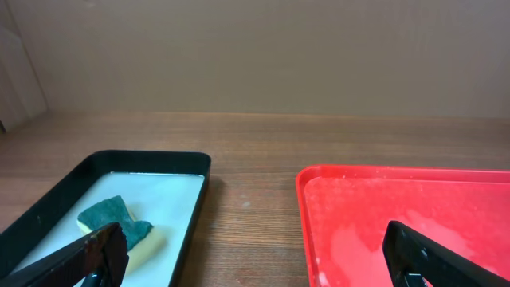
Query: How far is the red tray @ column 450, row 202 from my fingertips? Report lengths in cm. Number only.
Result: 37.2
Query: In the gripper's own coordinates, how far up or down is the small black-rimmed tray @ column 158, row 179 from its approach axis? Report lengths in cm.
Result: 14.8 down
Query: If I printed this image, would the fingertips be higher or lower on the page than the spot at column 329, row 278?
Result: higher
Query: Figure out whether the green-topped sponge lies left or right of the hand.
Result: left
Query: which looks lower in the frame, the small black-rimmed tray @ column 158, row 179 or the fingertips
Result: the fingertips
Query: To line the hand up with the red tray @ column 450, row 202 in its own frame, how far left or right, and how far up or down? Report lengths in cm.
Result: 26.7 right; 15.3 down
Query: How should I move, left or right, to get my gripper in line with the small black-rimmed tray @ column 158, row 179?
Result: left
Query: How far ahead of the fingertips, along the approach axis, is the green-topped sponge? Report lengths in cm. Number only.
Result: 15.9
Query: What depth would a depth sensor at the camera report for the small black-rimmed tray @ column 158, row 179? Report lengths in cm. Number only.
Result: 39.1
